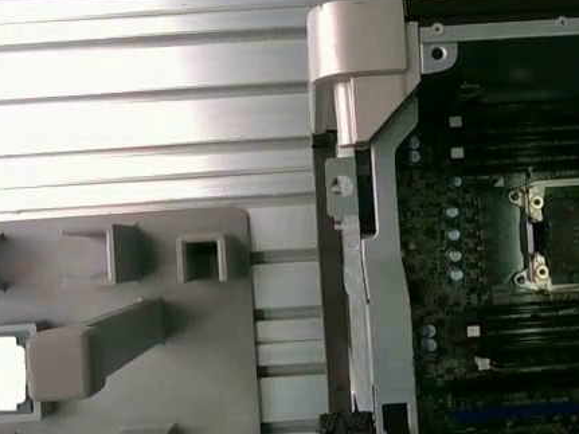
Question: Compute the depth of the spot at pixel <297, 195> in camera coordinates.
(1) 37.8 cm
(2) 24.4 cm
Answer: 1

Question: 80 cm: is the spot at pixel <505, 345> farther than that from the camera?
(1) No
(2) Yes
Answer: 1

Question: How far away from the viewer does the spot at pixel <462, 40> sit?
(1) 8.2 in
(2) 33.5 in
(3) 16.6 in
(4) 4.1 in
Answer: 1

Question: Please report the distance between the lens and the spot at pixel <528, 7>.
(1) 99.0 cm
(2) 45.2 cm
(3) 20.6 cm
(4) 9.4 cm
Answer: 3

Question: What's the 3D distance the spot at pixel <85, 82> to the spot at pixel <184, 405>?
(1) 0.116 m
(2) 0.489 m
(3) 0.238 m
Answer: 3

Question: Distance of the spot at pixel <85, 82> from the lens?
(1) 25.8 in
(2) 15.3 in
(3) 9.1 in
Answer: 2

